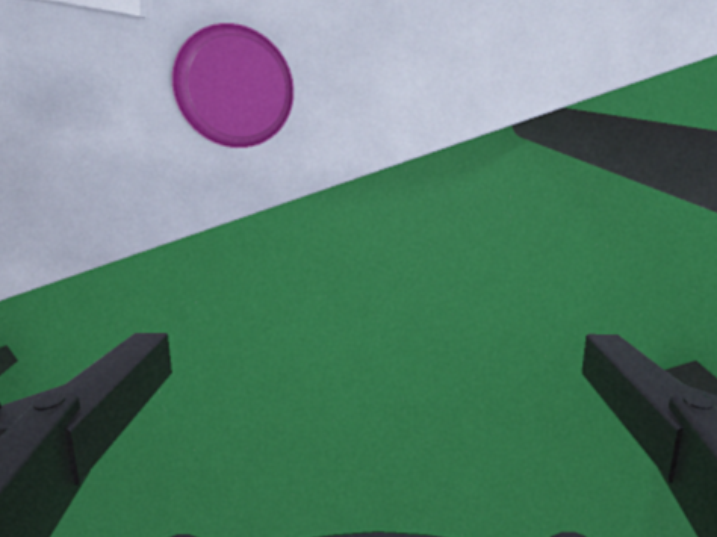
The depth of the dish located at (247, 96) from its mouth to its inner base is 11 millimetres.
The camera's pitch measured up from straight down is 23 degrees.
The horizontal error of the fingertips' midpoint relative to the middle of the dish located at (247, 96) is 116 millimetres.
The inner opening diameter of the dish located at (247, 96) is 88 millimetres.
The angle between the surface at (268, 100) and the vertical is 90 degrees.
